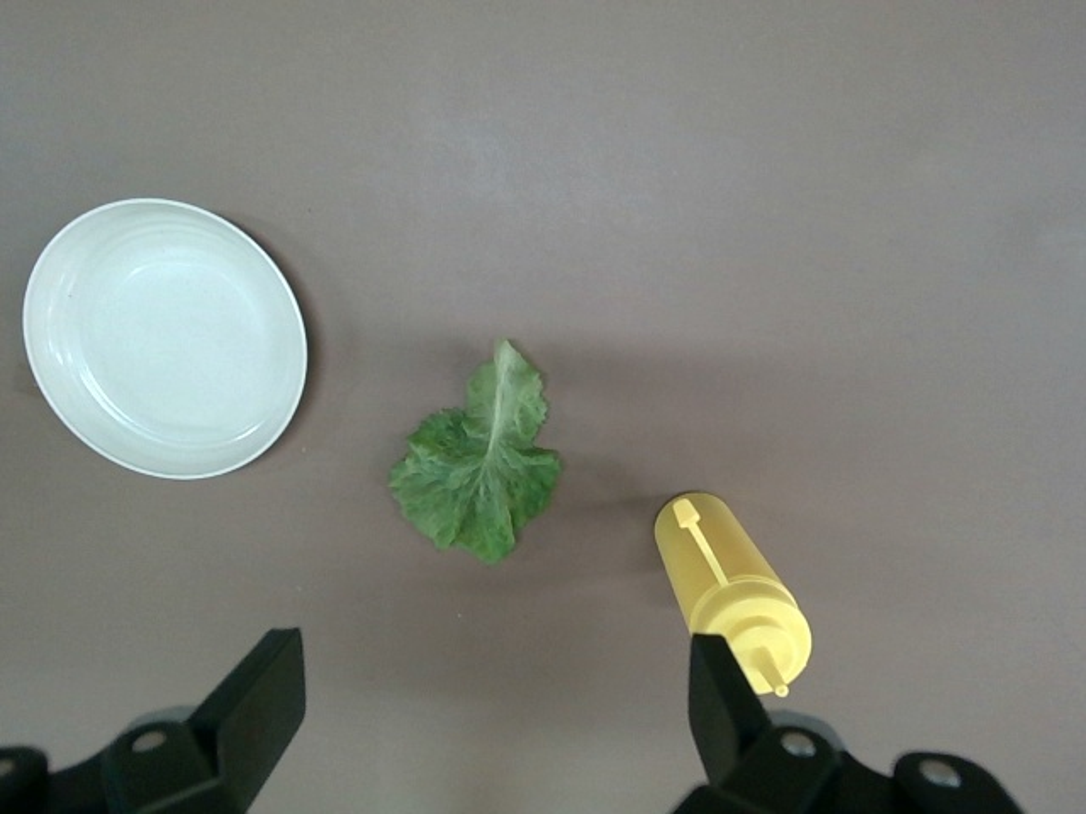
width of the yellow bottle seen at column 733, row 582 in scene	60 mm
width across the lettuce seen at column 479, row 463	140 mm
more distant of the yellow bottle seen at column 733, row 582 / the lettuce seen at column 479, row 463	the lettuce
